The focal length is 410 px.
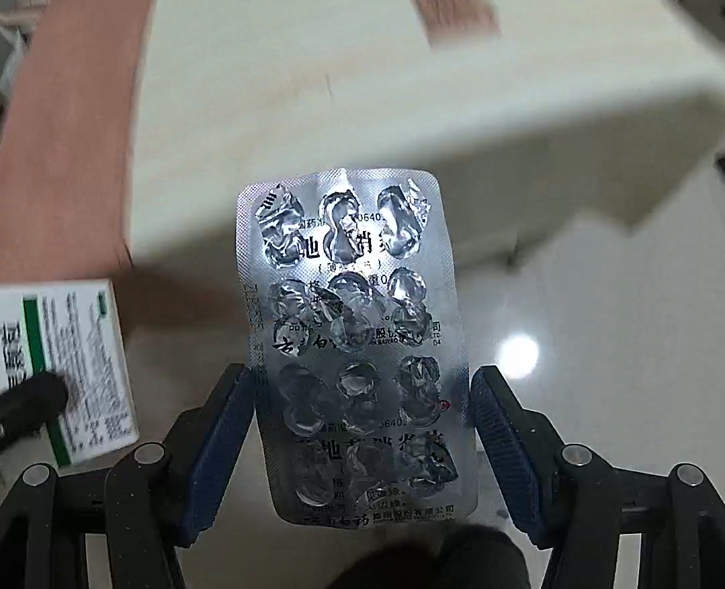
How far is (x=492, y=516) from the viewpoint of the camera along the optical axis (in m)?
0.735

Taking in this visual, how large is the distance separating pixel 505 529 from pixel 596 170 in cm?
74.8

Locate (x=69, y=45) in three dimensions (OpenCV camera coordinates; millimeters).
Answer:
(-349, -288, 333)

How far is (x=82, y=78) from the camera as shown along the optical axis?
0.988 ft

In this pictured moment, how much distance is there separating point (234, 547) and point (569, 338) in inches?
38.06

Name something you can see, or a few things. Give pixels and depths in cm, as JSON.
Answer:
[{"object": "used silver blister pack", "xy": [357, 338], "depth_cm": 11.5}, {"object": "small pinkish packet", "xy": [448, 0], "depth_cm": 21.8}]

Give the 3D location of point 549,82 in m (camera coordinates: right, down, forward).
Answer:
(0.107, -0.118, 0.195)

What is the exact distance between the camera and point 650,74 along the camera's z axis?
0.183 meters

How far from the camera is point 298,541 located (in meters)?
0.873

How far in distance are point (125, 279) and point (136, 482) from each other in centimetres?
24.4

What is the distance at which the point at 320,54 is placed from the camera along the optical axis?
22.8 cm

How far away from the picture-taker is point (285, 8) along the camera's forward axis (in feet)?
0.802

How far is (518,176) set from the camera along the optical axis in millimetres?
261

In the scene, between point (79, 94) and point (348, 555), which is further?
point (348, 555)

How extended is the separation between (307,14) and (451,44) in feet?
0.347

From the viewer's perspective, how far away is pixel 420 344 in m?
0.114

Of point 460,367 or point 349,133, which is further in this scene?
point 349,133

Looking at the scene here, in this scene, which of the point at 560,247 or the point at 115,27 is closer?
the point at 115,27
